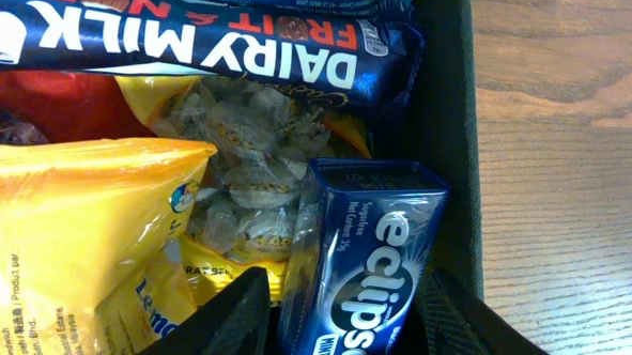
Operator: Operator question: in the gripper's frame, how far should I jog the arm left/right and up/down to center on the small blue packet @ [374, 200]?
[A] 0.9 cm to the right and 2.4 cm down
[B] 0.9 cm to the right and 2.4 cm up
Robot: B
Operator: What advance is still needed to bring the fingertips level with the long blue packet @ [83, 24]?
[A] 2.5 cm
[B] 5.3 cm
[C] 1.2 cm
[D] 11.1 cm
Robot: C
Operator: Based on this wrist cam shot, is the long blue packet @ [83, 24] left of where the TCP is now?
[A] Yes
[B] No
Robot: A
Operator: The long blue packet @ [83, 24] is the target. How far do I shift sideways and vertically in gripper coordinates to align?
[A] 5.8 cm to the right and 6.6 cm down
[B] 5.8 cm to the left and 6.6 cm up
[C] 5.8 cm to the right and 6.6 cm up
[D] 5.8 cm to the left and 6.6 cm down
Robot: B
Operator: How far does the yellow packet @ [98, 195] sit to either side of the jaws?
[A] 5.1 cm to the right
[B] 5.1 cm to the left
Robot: B
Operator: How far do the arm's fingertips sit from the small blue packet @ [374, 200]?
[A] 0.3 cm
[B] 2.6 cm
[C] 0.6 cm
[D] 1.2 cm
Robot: B
